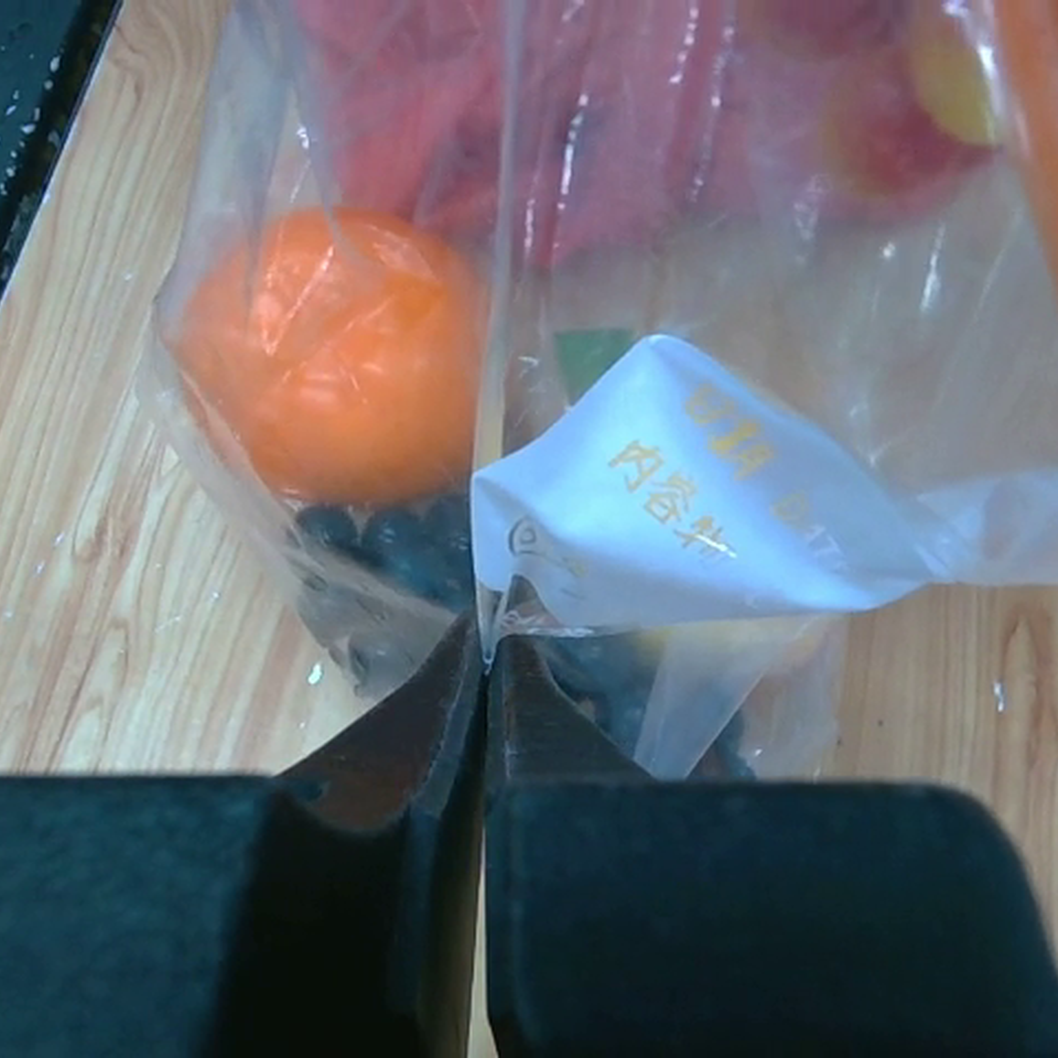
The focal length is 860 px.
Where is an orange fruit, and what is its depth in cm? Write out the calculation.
Pixel: (327, 342)
Edge pixels: (314, 501), (335, 211)
Apparent size = √((335 − 314)² + (501 − 211)²) = 291 px
True size ≈ 5.2 cm
Distance from the camera = focal length × true size ÷ apparent size = 860 × 5.2 ÷ 291 = 15.4 cm
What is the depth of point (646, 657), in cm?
15.1
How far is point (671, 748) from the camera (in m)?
0.153
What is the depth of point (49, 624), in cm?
26.6
